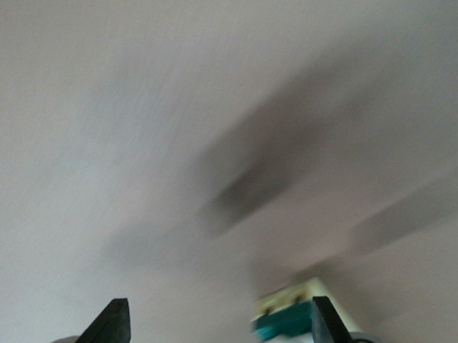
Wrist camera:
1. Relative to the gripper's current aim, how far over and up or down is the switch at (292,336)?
Right: 4.0 centimetres; down: 2.7 centimetres
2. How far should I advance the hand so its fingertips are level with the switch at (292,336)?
1.1 centimetres
